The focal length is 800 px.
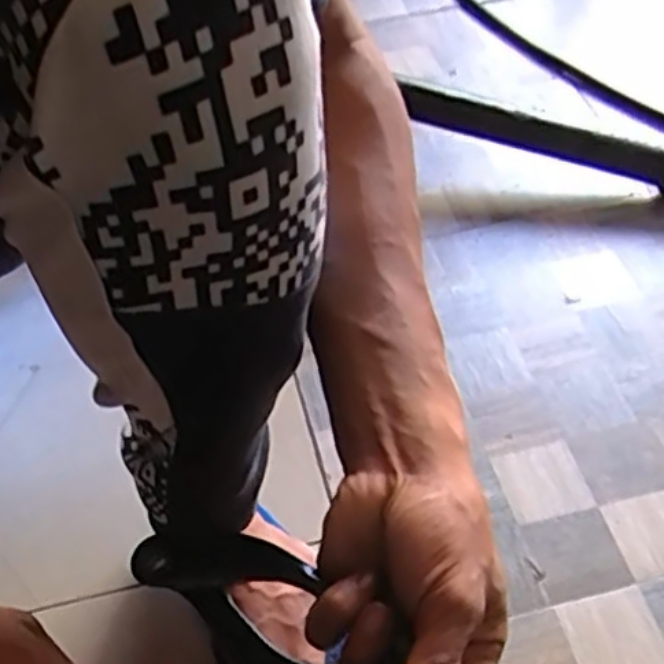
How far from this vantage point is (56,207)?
0.865 feet

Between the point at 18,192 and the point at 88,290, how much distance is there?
0.144ft

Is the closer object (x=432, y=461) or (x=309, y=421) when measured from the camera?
(x=432, y=461)

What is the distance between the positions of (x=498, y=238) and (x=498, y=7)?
43.3cm

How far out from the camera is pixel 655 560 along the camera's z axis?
57.2cm

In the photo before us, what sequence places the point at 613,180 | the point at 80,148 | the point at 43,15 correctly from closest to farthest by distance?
the point at 43,15 → the point at 80,148 → the point at 613,180

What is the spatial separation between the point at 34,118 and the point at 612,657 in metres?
0.491

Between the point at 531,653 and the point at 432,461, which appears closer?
the point at 432,461

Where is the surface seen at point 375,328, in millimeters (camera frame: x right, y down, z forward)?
(20, 1, 379)

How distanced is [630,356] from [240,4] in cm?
56.8

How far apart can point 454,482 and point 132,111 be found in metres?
0.193

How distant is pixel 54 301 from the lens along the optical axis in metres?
0.334

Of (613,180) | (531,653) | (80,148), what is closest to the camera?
(80,148)

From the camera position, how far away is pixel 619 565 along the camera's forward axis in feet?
1.878

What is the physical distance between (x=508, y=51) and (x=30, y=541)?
2.606 feet

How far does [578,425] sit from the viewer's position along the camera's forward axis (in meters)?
0.658

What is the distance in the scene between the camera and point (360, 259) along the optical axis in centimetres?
39.2

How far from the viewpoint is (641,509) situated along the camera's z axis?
602mm

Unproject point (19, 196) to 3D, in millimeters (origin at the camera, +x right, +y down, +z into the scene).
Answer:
(-100, -41, 269)

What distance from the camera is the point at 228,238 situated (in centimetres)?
27.6

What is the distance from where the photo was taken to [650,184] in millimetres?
824

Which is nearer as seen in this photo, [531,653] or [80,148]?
[80,148]

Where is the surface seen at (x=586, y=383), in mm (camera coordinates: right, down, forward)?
(220, 47, 690)
